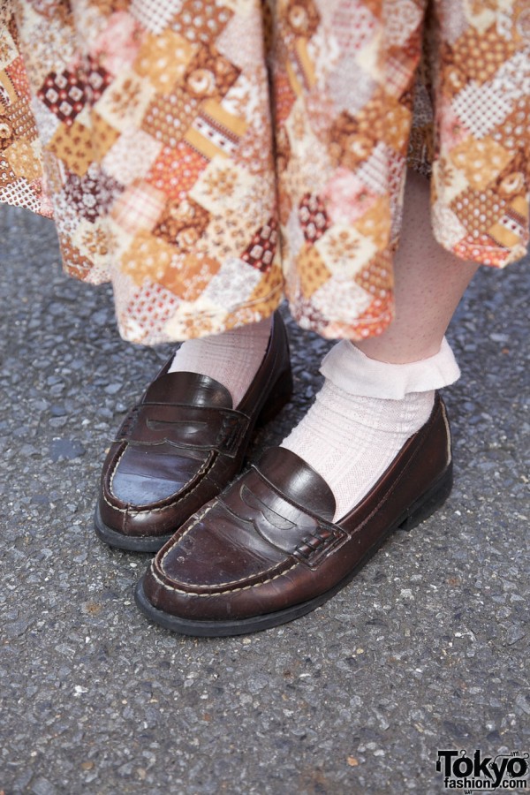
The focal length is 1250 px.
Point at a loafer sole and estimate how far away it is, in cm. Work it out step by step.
Position in the image: (301, 608)
Endpoints: (182, 634), (450, 491)
Apparent span = √((450 - 182)² + (634 - 491)²) = 304 px
True span ≈ 19.8 cm
Depth = focal length × true span / apparent span = 1250 × 19.8 / 304 = 81.4 cm
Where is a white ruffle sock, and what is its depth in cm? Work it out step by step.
Position in the image: (367, 416)
Endpoints: (317, 471), (444, 338)
Apparent span = √((444 - 317)² + (471 - 338)²) = 184 px
True span ≈ 12.4 cm
Depth = focal length × true span / apparent span = 1250 × 12.4 / 184 = 84.2 cm
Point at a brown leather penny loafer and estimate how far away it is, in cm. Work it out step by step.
Position in the image: (287, 539)
Endpoints: (144, 610), (449, 457)
Apparent span = √((449 - 144)² + (610 - 457)²) = 341 px
True span ≈ 22.4 cm
Depth = focal length × true span / apparent span = 1250 × 22.4 / 341 = 82.1 cm
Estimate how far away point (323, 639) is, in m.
0.815
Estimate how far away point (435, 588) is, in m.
0.854
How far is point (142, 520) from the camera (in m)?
0.853
